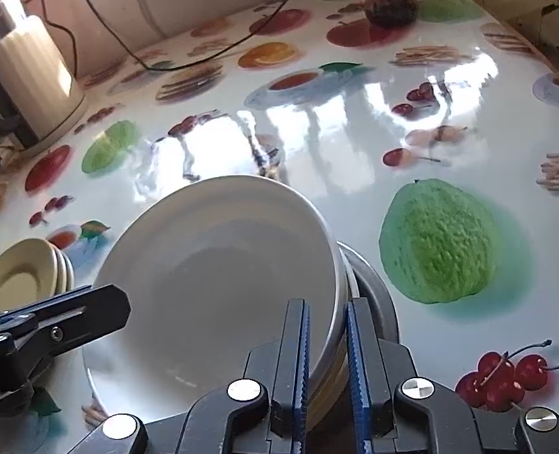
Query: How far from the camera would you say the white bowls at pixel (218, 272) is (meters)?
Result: approx. 0.172 meters
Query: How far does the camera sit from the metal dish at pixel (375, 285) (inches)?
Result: approx. 6.9 inches
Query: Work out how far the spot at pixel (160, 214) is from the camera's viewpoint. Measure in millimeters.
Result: approx. 175 millimeters
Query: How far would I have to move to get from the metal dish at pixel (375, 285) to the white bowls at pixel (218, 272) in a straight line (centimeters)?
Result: approx. 6.9 centimeters
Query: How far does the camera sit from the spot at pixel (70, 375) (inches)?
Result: approx. 9.8 inches
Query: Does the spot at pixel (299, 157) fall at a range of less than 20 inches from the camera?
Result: yes
